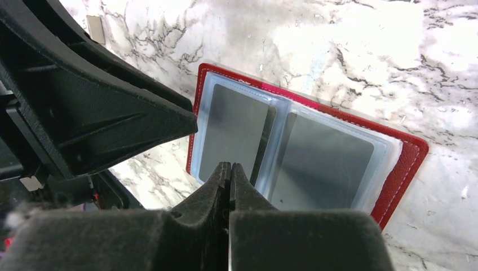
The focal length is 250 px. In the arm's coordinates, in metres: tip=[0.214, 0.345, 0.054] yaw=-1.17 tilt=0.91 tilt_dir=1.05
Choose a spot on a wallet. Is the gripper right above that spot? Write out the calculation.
Wallet: at (324, 160)
Spot straight below the gripper: (259, 157)
Gap right in the picture ≈ 0.045 m
Gap up in the picture ≈ 0.005 m
Picture right, in the arm's axes = (cos(yaw), sin(yaw)) = (cos(-1.17), sin(-1.17)) = (0.390, -0.921)
Picture up, in the arm's axes = (-sin(yaw), cos(yaw)) = (0.921, 0.390)
Move = gap right × picture right + gap up × picture up = 0.045 × (0.390, -0.921) + 0.005 × (0.921, 0.390) = (0.022, -0.039) m
New position = tip + move = (0.214, 0.345) + (0.022, -0.039) = (0.236, 0.306) m
Length of the move = √(0.022² + (-0.039)²) = 0.045 m
Lined up (within 0.02 m)? 0.045 ≥ 0.02, so no
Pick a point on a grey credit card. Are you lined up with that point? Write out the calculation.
Grey credit card: at (241, 118)
Spot straight below the gripper: (259, 157)
Gap right in the picture ≈ -0.015 m
Gap up in the picture ≈ 0.026 m
Picture right, in the arm's axes = (cos(yaw), sin(yaw)) = (cos(-1.17), sin(-1.17)) = (0.390, -0.921)
Picture up, in the arm's axes = (-sin(yaw), cos(yaw)) = (0.921, 0.390)
Move = gap right × picture right + gap up × picture up = -0.015 × (0.390, -0.921) + 0.026 × (0.921, 0.390) = (0.018, 0.024) m
New position = tip + move = (0.214, 0.345) + (0.018, 0.024) = (0.232, 0.369) m
Length of the move = √(0.018² + 0.024²) = 0.030 m
Lined up (within 0.02 m)? 0.030 ≥ 0.02, so no
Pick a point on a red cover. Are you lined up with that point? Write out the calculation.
Red cover: at (414, 149)
Spot straight below the gripper: (259, 157)
Gap right in the picture ≈ 0.088 m
Gap up in the picture ≈ 0.016 m
Picture right, in the arm's axes = (cos(yaw), sin(yaw)) = (cos(-1.17), sin(-1.17)) = (0.390, -0.921)
Picture up, in the arm's axes = (-sin(yaw), cos(yaw)) = (0.921, 0.390)
Move = gap right × picture right + gap up × picture up = 0.088 × (0.390, -0.921) + 0.016 × (0.921, 0.390) = (0.049, -0.075) m
New position = tip + move = (0.214, 0.345) + (0.049, -0.075) = (0.263, 0.270) m
Length of the move = √(0.049² + (-0.075)²) = 0.090 m
Lined up (within 0.02 m)? 0.090 ≥ 0.02, so no
